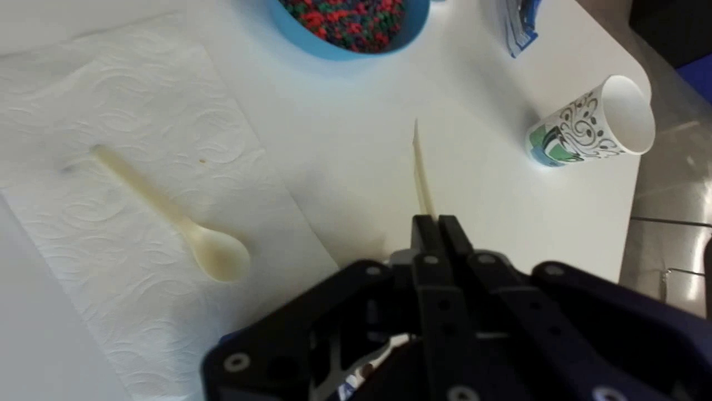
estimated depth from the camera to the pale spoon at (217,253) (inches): 12.9
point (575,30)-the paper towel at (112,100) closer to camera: paper towel at (112,100)
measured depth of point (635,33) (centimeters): 215.2
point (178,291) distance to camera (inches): 12.4
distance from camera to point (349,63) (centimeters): 42.6
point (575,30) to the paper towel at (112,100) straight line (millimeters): 626
